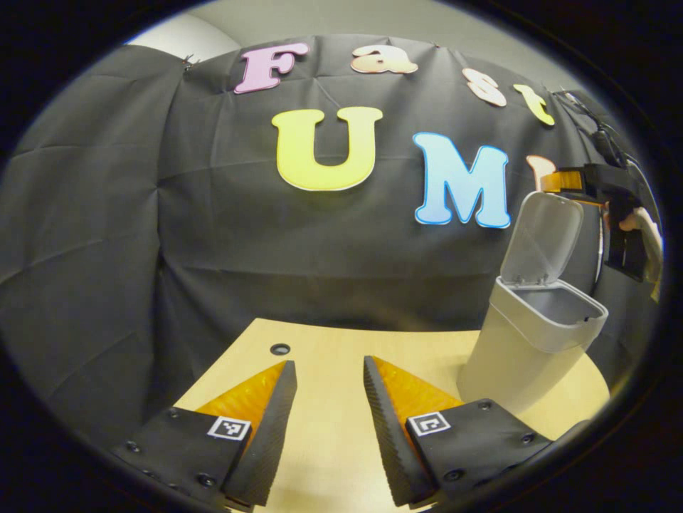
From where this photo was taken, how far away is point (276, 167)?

Close to 0.642 metres.

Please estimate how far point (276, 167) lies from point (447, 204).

Just about 0.548 metres.

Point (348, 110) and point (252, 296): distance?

About 0.793 metres, straight-line.

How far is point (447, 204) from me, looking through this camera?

Looks like 0.647 metres.

